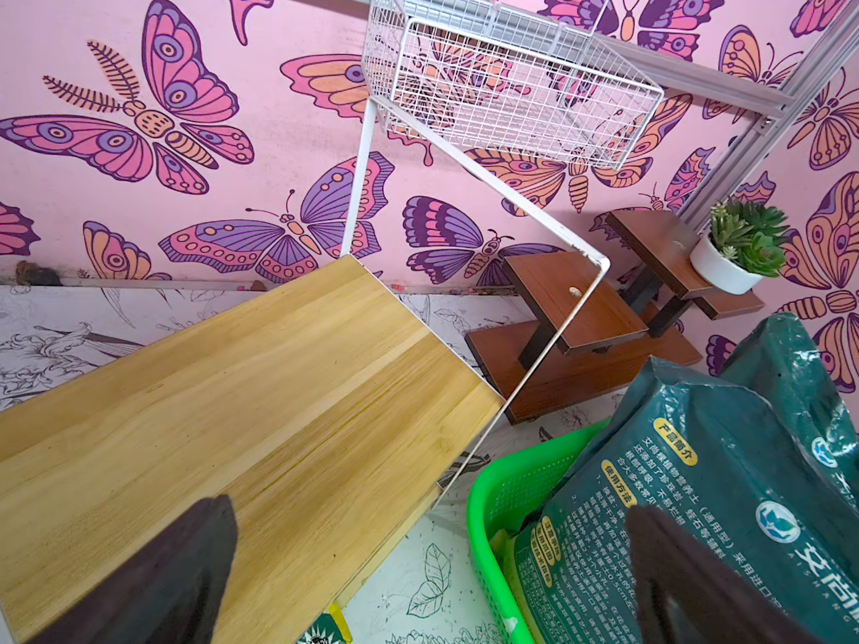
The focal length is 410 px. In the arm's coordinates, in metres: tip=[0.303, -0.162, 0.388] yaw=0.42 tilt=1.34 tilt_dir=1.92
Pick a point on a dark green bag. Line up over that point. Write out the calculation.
Dark green bag: pixel (755, 464)
Going straight down, the gripper lands: below the image
Error right in the image ≈ 0.209 m
Error up in the image ≈ 0.075 m
Image right, in the arm's axes = (cos(yaw), sin(yaw)) = (cos(0.42), sin(0.42)) = (0.913, 0.408)
Image up, in the arm's axes = (-sin(yaw), cos(yaw)) = (-0.408, 0.913)
Move = error right × image right + error up × image up = 0.209 × (0.913, 0.408) + 0.075 × (-0.408, 0.913) = (0.160, 0.154) m
Goal = tip + move = (0.303, -0.162) + (0.160, 0.154) = (0.463, -0.008) m
Distance to move = √(0.160² + 0.154²) = 0.222 m
Lined up before the move (within 0.02 m)? 0.222 ≥ 0.02, so no
